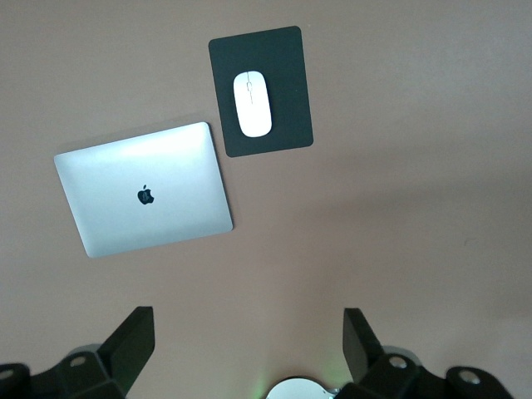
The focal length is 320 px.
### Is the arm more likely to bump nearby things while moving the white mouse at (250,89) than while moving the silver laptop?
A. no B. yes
A. no

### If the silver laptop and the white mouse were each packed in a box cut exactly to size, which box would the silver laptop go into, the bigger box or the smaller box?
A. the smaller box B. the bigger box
B. the bigger box

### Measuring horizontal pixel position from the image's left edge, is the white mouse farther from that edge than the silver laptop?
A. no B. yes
B. yes

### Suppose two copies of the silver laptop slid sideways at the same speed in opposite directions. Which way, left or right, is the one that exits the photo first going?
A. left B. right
A. left

